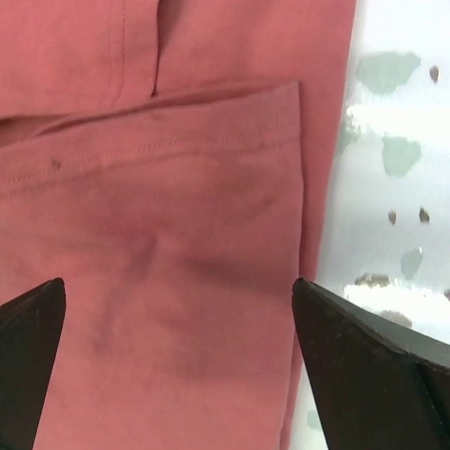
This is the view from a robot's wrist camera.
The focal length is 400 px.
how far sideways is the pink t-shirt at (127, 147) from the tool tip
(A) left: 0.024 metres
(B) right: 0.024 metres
A
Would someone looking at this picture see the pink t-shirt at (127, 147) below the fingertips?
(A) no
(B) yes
A
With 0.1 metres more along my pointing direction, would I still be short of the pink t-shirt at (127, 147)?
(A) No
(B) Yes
A
